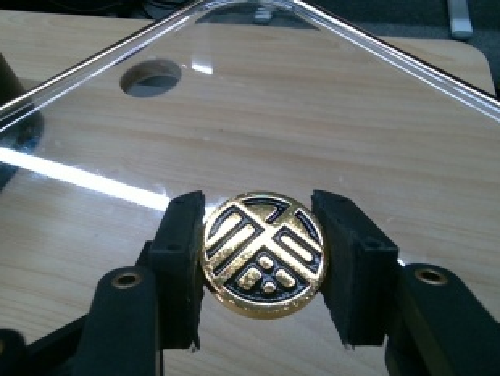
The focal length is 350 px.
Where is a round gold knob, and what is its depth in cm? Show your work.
Pixel: (263, 260)
Edges: (263, 192), (263, 317)
Size in the image = 317 − 192 = 125 px
Physical size ≈ 3.1 cm
Depth = focal length × physical size ÷ size in the image = 350 × 3.1 ÷ 125 = 8.7 cm
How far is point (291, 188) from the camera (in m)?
0.211
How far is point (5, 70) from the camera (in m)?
0.217
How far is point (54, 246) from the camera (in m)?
0.199
